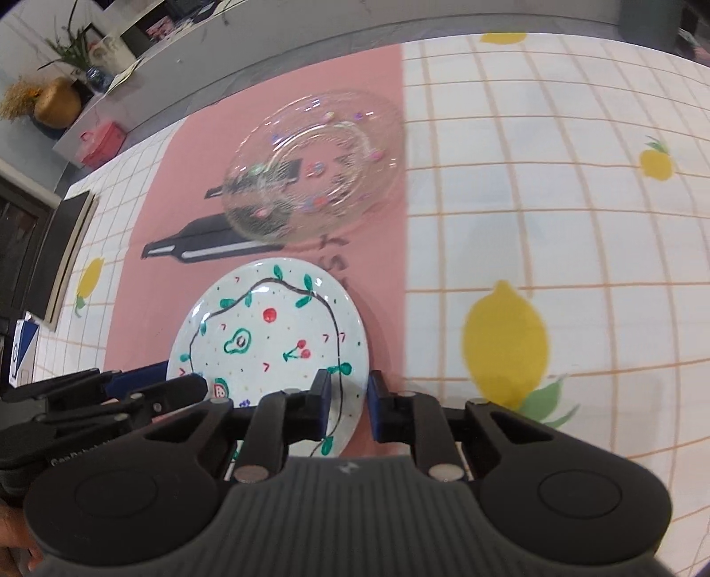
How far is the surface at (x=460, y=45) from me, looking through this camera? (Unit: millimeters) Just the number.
242
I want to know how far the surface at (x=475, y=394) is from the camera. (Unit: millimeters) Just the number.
160
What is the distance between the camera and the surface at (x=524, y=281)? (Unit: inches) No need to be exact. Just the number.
7
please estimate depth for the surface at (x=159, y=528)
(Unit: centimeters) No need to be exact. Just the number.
4
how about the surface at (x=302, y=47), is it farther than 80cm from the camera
yep
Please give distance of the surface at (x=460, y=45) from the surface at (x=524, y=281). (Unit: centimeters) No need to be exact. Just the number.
25
